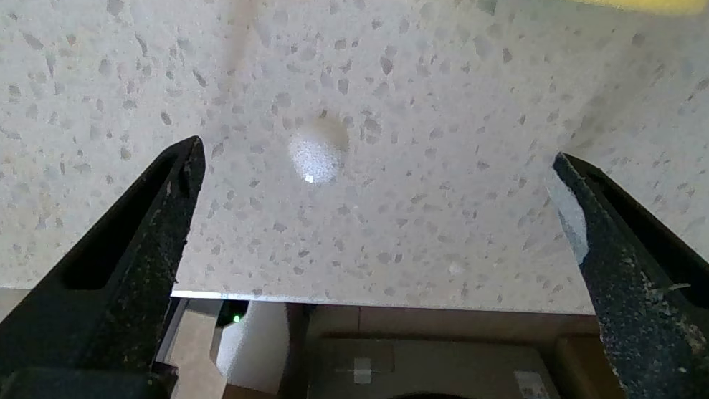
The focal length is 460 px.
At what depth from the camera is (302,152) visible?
138 mm

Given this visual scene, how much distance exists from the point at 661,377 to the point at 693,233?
0.10m

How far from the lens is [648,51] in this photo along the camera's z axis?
126 millimetres

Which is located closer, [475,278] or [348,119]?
[348,119]

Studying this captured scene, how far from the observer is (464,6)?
0.392 ft

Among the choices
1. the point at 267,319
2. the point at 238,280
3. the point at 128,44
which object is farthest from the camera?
the point at 267,319

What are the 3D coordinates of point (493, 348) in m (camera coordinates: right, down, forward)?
(0.389, 0.424, 1.335)

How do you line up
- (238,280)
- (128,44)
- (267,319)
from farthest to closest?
(267,319) > (238,280) > (128,44)

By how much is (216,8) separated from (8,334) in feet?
0.29

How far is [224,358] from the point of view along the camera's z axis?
1142 mm

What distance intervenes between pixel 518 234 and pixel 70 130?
144 mm

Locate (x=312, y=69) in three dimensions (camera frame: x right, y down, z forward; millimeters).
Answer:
(-12, -36, 126)

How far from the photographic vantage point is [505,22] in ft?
0.40

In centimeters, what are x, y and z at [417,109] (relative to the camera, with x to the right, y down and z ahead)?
(1.7, -2.6, 13.3)

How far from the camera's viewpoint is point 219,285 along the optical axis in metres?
0.16

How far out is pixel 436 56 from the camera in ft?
0.41

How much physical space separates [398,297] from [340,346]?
112.7 centimetres

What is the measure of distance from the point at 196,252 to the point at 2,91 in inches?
2.96

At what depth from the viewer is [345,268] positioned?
0.16 meters

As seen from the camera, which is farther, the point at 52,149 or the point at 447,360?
the point at 447,360

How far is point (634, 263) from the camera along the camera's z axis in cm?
8.9

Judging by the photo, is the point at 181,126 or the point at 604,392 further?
the point at 604,392

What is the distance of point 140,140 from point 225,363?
3.631ft
